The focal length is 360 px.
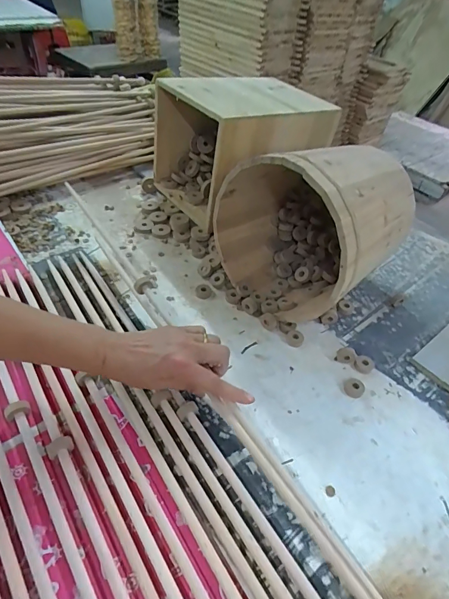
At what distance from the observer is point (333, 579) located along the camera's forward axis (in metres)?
0.33

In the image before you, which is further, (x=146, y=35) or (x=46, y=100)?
(x=146, y=35)

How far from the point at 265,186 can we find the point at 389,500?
1.473 ft

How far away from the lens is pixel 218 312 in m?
0.55

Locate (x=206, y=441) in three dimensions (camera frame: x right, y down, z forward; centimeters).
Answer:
(-2.0, 16.2, 41.1)

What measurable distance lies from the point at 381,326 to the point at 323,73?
1.03 meters

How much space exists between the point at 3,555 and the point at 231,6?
1.32m

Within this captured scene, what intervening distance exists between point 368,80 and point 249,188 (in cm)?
123.7

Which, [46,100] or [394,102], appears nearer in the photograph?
[46,100]

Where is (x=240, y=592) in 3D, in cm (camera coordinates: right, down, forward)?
(1.4, 25.9, 31.8)

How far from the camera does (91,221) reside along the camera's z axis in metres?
0.68

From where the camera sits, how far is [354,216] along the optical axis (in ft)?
1.37

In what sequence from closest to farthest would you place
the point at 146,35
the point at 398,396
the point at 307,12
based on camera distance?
the point at 398,396, the point at 307,12, the point at 146,35

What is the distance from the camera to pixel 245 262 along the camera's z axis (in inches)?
23.37

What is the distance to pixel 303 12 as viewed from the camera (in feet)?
3.30

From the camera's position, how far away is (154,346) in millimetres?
393

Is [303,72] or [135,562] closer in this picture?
[135,562]

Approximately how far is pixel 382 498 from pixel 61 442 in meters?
0.35

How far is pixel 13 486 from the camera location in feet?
1.18

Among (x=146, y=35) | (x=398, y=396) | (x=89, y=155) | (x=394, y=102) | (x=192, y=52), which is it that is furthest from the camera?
(x=146, y=35)

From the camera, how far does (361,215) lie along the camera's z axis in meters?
0.43

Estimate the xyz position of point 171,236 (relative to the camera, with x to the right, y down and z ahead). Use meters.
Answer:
(-0.099, -0.119, 0.672)

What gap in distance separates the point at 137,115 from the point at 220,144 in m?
0.40
